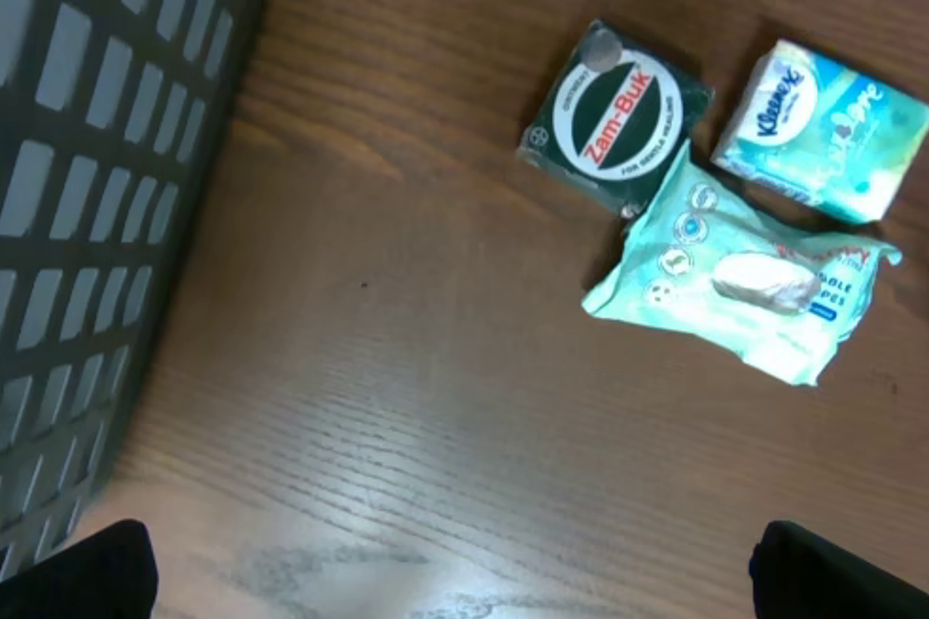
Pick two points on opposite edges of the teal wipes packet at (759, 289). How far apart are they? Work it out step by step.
Actual size ≈ 10.4 cm
Endpoints: (631, 225), (850, 334)
Size in pixels = √((850 − 631)² + (334 − 225)²) = 245 px
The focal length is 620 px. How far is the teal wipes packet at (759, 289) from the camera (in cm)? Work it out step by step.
Depth = focal length × actual size ÷ size in pixels = 620 × 10.4 ÷ 245 = 26.3 cm
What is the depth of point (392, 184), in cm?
29.9
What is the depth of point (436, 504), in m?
0.312
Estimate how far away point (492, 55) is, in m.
0.291
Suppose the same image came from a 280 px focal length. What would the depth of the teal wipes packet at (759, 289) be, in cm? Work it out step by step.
Depth = focal length × actual size ÷ size in pixels = 280 × 10.4 ÷ 245 = 11.9 cm
